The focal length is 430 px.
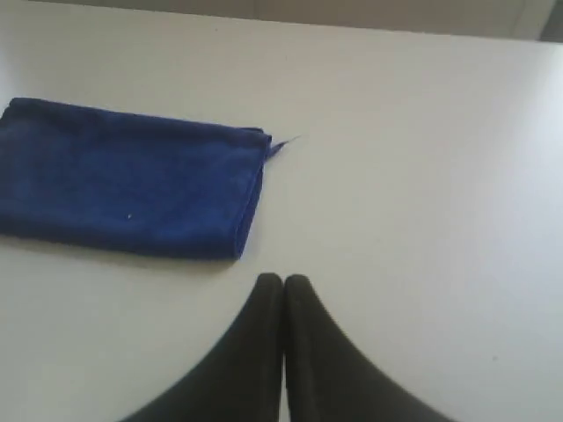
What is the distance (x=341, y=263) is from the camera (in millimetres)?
349

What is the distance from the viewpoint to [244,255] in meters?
0.36

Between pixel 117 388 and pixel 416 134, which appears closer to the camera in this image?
pixel 117 388

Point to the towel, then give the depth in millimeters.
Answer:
(132, 180), 411 millimeters

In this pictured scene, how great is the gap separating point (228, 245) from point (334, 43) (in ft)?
1.19

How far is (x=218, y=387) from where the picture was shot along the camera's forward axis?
67 millimetres

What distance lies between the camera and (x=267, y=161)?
43.5cm

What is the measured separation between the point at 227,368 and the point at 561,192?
410 mm

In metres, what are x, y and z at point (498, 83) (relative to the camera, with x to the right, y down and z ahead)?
(0.252, -0.125, 0.506)

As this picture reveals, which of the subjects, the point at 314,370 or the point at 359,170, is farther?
the point at 359,170

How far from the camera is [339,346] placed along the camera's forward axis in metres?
0.08

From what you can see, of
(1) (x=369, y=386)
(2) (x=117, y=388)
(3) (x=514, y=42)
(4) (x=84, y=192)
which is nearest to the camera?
(1) (x=369, y=386)

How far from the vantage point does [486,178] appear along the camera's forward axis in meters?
0.41

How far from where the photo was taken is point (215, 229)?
352 millimetres

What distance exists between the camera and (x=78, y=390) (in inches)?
11.50

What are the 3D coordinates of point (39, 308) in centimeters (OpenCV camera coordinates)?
(-18.6, 9.0, 33.7)

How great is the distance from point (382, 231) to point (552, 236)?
135 millimetres

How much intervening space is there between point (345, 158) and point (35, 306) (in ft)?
0.97
